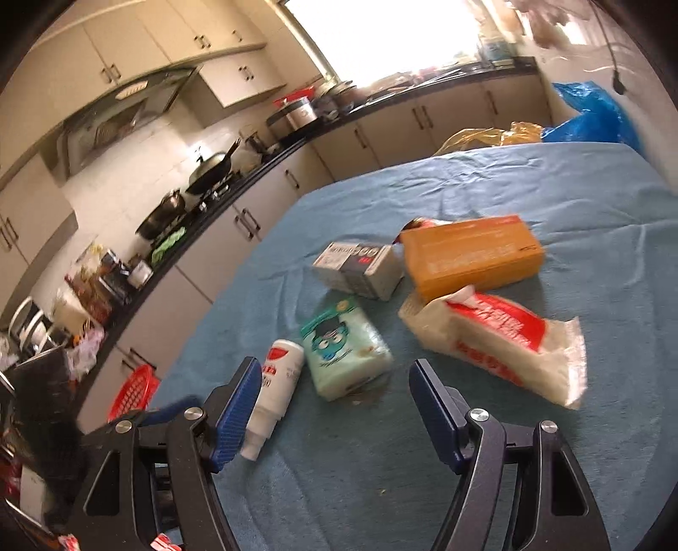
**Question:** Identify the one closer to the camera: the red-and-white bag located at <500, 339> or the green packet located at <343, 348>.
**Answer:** The red-and-white bag.

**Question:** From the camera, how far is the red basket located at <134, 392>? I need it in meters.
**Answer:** 0.414 meters.

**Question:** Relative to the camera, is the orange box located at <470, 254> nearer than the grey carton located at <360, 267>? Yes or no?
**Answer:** Yes.

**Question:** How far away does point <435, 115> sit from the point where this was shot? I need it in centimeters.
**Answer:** 103.6 centimeters.

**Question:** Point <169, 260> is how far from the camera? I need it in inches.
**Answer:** 33.3 inches.

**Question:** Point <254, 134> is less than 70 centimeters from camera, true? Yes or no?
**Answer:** No.

